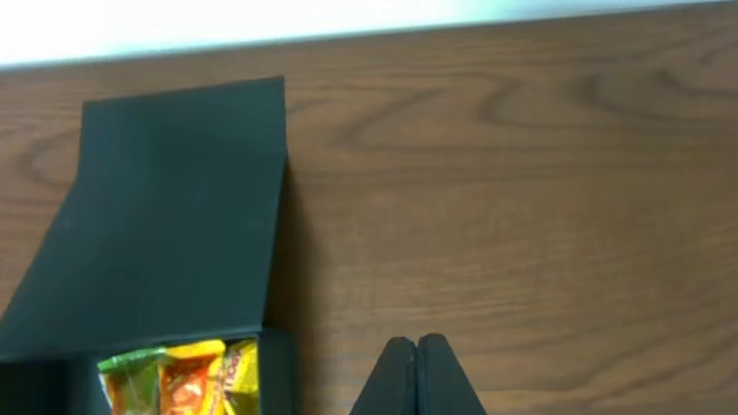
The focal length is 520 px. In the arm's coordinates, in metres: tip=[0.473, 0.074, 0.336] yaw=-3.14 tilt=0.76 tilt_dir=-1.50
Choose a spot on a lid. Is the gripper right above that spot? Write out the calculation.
Lid: pixel (147, 275)
Spot straight below the gripper: (436, 363)
Error right in the picture ≈ -0.220 m
Error up in the picture ≈ 0.061 m
Picture right, in the arm's axes = (cos(yaw), sin(yaw)) = (cos(-3.14), sin(-3.14)) = (-1.000, -0.002)
Picture up, in the arm's axes = (-sin(yaw), cos(yaw)) = (0.002, -1.000)
Move = error right · picture right + error up · picture up = -0.220 · (-1.000, -0.002) + 0.061 · (0.002, -1.000) = (0.220, -0.061) m
New position = tip + move = (0.473, 0.074) + (0.220, -0.061) = (0.693, 0.013) m
Distance to move = √(0.220² + (-0.061)²) = 0.228 m
Lined up (within 0.02 m)? 0.228 ≥ 0.02, so no
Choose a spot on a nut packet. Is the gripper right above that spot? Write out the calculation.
Nut packet: pixel (193, 364)
Spot straight below the gripper: (436, 363)
Error right in the picture ≈ -0.184 m
Error up in the picture ≈ -0.003 m
Picture right, in the arm's axes = (cos(yaw), sin(yaw)) = (cos(-3.14), sin(-3.14)) = (-1.000, -0.002)
Picture up, in the arm's axes = (-sin(yaw), cos(yaw)) = (0.002, -1.000)
Move = error right · picture right + error up · picture up = -0.184 · (-1.000, -0.002) + (-0.003) · (0.002, -1.000) = (0.184, 0.003) m
New position = tip + move = (0.473, 0.074) + (0.184, 0.003) = (0.657, 0.077) m
Distance to move = √(0.184² + 0.003²) = 0.184 m
Lined up (within 0.02 m)? 0.184 ≥ 0.02, so no
